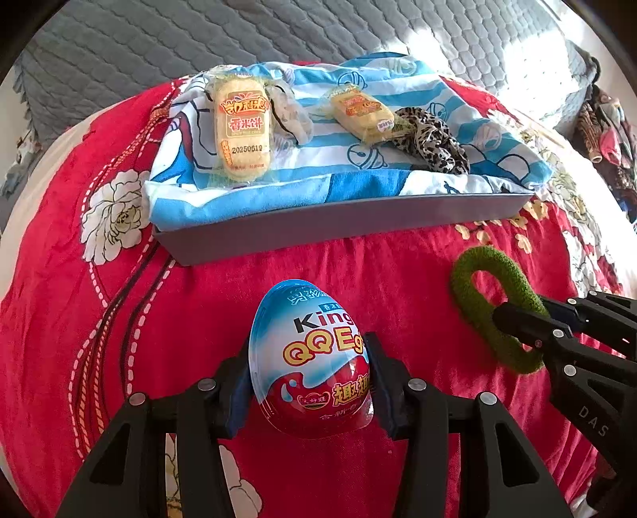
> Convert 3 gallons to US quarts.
Three US gallons equal 12 US quarts.
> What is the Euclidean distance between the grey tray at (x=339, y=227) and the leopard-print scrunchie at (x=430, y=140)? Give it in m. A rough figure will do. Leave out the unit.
0.11
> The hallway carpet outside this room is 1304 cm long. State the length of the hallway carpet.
1304 cm.
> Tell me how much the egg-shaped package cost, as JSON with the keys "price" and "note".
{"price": null, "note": "The photo doesn't show what it cost, so I can't tell."}
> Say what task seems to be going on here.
A gripper seems to be picking up the egg-shaped package, perhaps to put it in the tray.
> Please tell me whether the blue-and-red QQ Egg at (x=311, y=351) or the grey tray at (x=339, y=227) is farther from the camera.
grey tray
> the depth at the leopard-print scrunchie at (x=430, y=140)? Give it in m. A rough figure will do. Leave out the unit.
0.16
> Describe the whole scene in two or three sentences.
Black gripper jaws reach over a red floral cloth, with a shiny egg-shaped package between them and a fuzzy green ring to the right. Behind them is a shallow grey tray lined with a blue-and-white patterned cloth, holding wrapped snacks and hair scrunchies. A grey quilted surface lies at the back.
